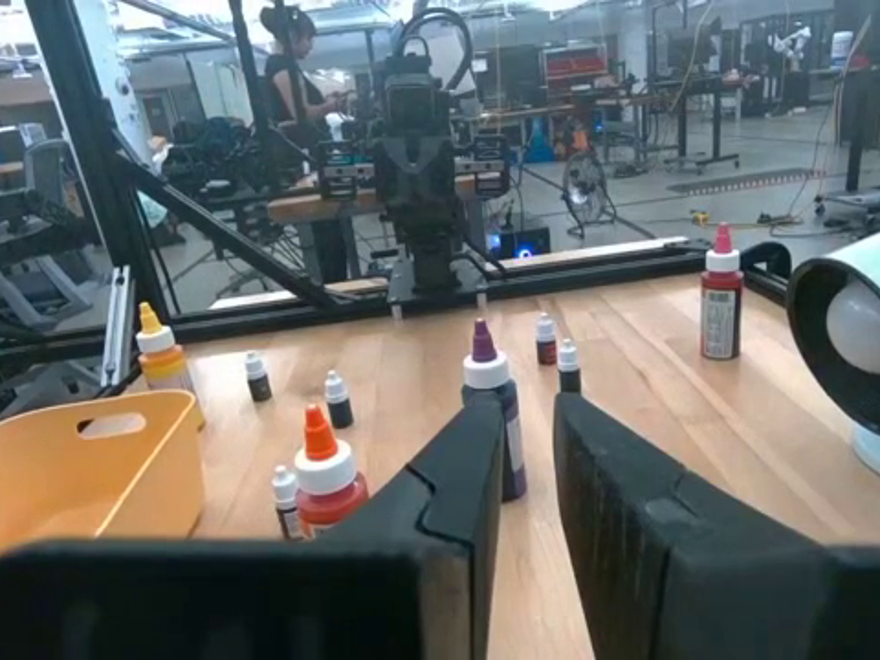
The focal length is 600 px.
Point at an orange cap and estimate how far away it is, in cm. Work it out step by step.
Location: (318, 431)
Opposite edges: (320, 411), (320, 459)
Size in the image = 459 - 411 = 48 px
True size ≈ 2.2 cm
Distance from the camera = focal length · true size / size in the image = 600 · 2.2 / 48 = 27.5 cm
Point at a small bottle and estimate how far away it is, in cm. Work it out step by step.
Location: (334, 492)
Opposite edges: (298, 472), (356, 469)
Size in the image = √((356 - 298)² + (472 - 469)²) = 58 px
True size ≈ 2.7 cm
Distance from the camera = focal length · true size / size in the image = 600 · 2.7 / 58 = 27.9 cm
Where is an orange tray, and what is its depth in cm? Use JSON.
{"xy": [94, 483], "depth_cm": 41.0}
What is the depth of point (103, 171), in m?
0.674
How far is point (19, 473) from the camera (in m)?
0.387
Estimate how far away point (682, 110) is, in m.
4.246
